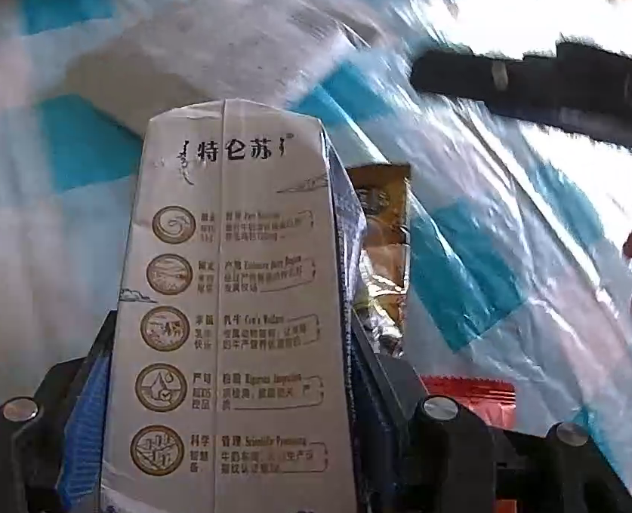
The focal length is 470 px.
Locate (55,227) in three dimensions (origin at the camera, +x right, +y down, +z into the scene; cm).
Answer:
(-9.0, -0.9, 14.2)

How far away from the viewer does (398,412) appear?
0.283 ft

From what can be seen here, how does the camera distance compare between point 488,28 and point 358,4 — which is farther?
point 488,28

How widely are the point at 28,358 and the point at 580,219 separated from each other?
272 millimetres

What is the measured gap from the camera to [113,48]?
0.175 m

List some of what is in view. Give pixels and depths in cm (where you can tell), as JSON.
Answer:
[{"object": "flat silver-grey bag", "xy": [216, 50], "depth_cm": 18.4}, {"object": "grey-white milk carton", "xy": [231, 352], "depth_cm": 9.7}, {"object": "brown coffee sachet", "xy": [382, 239], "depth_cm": 16.8}, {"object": "red wrapper", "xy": [473, 397]}]

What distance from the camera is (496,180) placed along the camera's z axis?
22.7cm

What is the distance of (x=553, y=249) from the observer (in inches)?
8.49

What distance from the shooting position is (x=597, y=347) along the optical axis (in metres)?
0.193

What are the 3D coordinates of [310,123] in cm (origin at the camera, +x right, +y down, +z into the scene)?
(-0.1, -3.7, 12.7)

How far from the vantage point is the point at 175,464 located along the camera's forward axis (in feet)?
0.279

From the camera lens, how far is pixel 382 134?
8.57 inches

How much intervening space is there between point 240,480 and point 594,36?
61.1cm

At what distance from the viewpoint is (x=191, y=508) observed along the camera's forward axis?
0.266ft

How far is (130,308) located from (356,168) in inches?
4.44

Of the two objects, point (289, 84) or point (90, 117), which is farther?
point (289, 84)

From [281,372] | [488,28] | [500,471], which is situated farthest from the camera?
[488,28]

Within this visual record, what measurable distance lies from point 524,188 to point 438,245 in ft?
0.264
